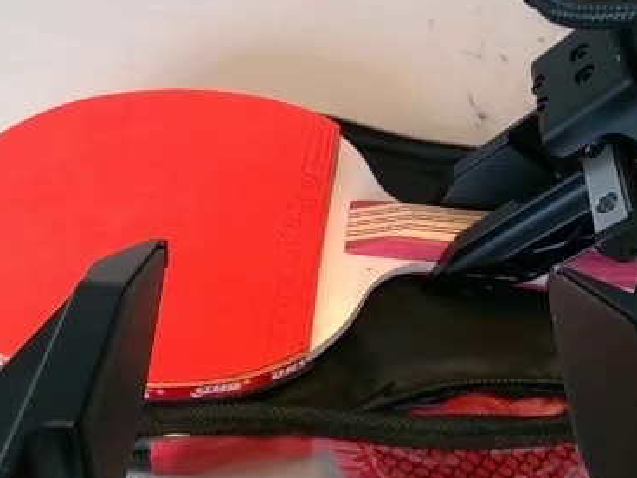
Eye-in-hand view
Estimate the camera's range to the spot at pixel column 352, row 317. I need it in cm. Reply in plain English.
I'd say 22.9 centimeters.
Checking: how far is the spot at pixel column 629, row 338 from my camera right now? I need it in cm. Reply in plain English.
The camera is 9.9 centimeters from the spot at pixel column 629, row 338.
Which one's further back, the spot at pixel column 70, row 475 or the spot at pixel column 149, row 134? Reply in plain English.
The more distant is the spot at pixel column 149, row 134.
